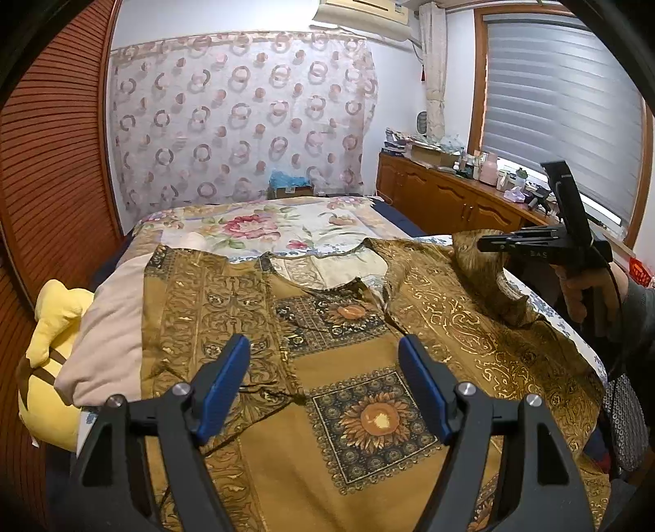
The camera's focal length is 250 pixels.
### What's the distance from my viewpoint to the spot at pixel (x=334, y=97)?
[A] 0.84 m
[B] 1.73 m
B

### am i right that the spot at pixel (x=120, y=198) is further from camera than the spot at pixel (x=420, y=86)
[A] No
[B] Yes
A

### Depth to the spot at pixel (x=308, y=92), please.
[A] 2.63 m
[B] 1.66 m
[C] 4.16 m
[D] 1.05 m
B

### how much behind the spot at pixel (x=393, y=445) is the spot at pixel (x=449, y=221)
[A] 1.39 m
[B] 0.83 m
A

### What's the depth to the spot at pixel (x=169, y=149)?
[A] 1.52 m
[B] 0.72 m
A

